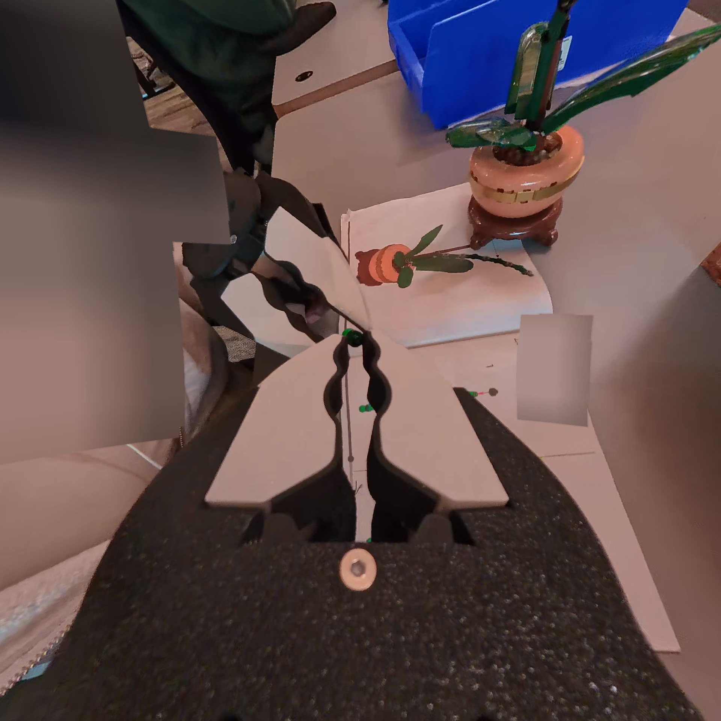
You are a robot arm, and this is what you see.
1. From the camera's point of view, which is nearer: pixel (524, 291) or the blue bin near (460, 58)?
That's pixel (524, 291).
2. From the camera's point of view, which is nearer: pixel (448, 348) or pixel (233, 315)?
That's pixel (233, 315).
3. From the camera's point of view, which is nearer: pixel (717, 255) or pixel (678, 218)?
That's pixel (717, 255).
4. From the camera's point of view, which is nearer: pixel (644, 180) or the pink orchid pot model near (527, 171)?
That's the pink orchid pot model near (527, 171).
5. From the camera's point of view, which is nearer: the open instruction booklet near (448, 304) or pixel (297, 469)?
That's pixel (297, 469).
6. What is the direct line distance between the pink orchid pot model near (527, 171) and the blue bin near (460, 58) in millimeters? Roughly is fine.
Looks like 211 mm.
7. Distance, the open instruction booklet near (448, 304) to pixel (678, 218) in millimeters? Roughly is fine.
About 200 mm.
